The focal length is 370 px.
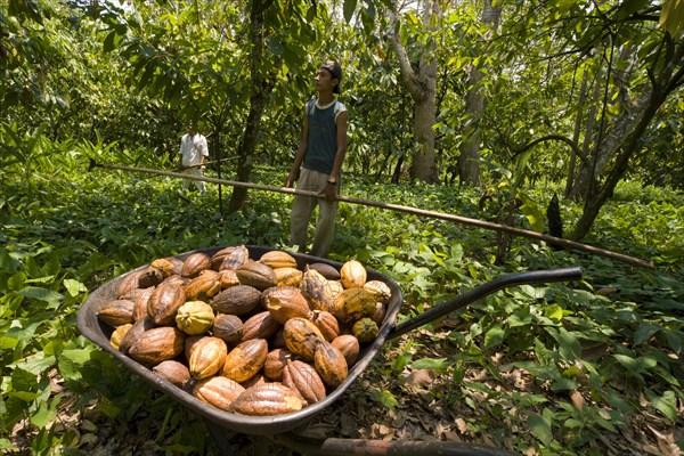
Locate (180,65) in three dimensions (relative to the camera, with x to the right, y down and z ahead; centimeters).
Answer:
(-163, -164, 369)

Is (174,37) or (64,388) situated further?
(174,37)

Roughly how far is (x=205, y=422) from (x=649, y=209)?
773cm

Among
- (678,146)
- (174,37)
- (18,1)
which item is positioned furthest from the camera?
(678,146)

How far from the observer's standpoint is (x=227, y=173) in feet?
35.8

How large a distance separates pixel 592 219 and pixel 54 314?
463 centimetres

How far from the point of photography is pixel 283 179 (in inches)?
367

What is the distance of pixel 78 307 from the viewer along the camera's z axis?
2352mm

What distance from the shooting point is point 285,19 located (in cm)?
342

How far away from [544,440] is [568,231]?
4.06m

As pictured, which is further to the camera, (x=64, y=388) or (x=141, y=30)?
(x=141, y=30)

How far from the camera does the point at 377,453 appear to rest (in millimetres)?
1062

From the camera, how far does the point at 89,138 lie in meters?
12.6

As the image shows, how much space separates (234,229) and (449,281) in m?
2.31

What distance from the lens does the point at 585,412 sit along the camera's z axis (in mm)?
1740

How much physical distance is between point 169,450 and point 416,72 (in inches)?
397

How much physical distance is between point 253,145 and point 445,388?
3.41m

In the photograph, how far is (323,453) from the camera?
115 centimetres

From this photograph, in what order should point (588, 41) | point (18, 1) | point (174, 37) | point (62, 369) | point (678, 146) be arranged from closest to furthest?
point (62, 369) → point (18, 1) → point (588, 41) → point (174, 37) → point (678, 146)

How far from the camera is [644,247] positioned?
3979 millimetres

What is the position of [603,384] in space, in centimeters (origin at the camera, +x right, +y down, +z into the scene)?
(144, 87, 202)

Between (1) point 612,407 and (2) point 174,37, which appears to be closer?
(1) point 612,407

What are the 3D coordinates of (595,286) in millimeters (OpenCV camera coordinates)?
(2204, 510, 3176)
